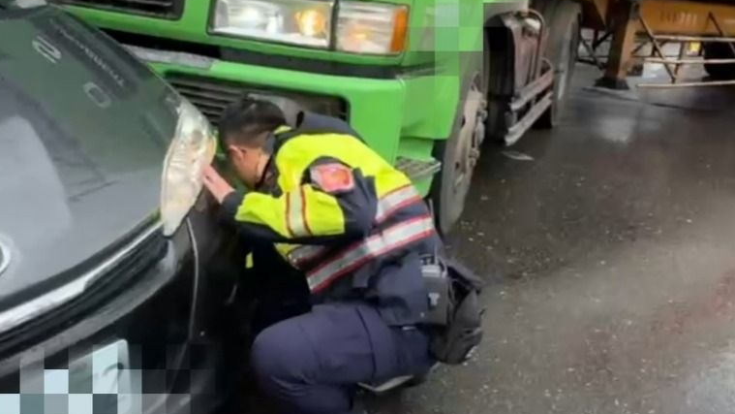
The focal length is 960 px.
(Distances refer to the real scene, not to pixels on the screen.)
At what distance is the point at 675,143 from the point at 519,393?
16.0ft

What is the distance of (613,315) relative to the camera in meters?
3.84

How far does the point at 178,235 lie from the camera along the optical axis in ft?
6.65

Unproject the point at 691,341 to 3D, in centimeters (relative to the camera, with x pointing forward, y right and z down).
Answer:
(368, 122, 51)

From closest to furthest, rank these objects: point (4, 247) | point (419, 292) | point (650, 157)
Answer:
1. point (4, 247)
2. point (419, 292)
3. point (650, 157)

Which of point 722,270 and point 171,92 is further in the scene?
point 722,270

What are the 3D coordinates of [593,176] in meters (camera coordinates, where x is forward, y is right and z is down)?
(6.05, 1.40, -0.19)

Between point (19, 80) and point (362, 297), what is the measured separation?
982 mm

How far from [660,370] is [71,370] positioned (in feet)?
7.66

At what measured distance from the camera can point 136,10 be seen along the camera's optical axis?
330cm

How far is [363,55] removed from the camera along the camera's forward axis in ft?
10.2

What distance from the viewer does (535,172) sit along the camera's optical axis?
6.01 meters

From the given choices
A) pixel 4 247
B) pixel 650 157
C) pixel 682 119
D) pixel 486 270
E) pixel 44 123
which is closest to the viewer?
pixel 4 247

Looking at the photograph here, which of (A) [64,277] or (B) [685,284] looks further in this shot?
(B) [685,284]

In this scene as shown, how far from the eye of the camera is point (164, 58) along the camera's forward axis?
3268 millimetres

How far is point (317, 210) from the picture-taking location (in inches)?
88.0

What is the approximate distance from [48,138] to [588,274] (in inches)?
113

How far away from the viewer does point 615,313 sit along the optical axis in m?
3.86

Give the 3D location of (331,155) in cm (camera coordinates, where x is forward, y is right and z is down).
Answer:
(233, -9, -12)

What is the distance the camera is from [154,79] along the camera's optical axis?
2465 mm

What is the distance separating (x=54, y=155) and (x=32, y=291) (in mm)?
389

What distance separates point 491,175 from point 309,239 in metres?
3.64

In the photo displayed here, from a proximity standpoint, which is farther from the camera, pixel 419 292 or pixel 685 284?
pixel 685 284
